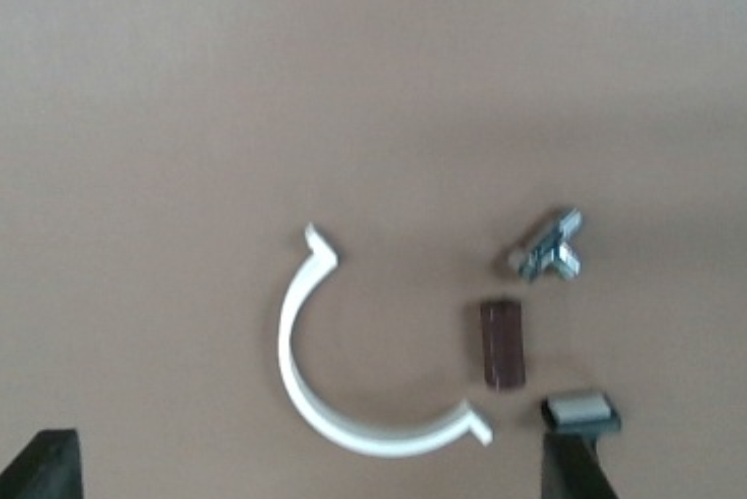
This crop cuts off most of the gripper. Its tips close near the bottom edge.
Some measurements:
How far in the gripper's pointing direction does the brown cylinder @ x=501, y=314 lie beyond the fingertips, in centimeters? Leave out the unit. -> 38.1
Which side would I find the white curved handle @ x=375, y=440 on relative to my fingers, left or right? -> right
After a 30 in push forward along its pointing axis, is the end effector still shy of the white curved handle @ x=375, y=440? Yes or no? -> No.
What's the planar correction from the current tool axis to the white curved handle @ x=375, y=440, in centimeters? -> right: 2.0, down: 15.9
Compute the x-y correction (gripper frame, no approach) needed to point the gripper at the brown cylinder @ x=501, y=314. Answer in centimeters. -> right: 10.8, down: 6.5
